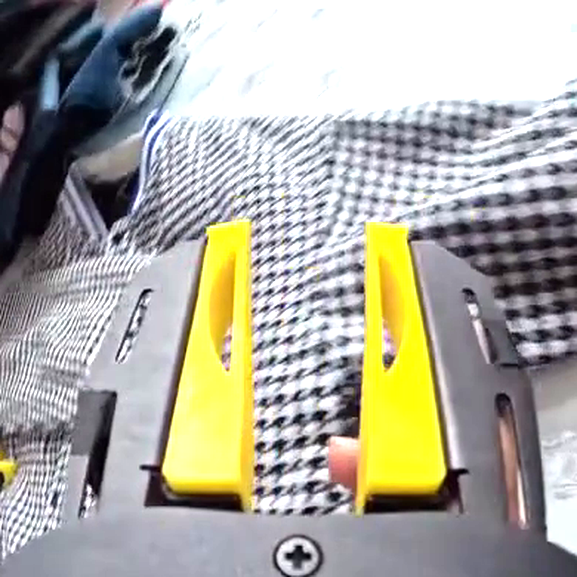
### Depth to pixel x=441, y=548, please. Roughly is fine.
5 centimetres

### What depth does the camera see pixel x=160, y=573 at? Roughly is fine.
5 centimetres

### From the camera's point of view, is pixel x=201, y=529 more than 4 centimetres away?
yes

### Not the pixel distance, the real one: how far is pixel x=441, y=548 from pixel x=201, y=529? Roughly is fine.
3 centimetres

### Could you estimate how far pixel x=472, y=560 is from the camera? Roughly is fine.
5 centimetres

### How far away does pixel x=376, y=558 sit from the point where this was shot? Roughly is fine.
5 centimetres

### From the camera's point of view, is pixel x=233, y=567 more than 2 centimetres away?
yes

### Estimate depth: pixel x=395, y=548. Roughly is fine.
5 centimetres

